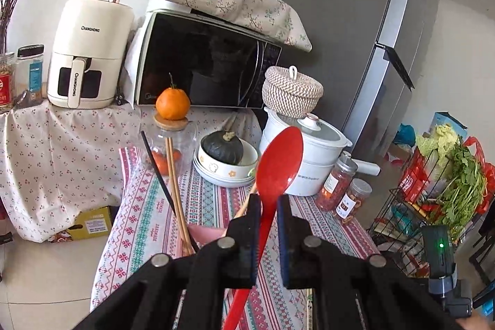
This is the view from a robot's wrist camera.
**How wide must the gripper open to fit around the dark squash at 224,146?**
7.1 centimeters

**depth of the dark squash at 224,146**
47.8 centimeters

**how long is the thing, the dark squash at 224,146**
10.1 centimeters

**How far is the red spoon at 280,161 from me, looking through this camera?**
14.8 centimeters

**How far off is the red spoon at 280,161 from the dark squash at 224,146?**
34.7 centimeters

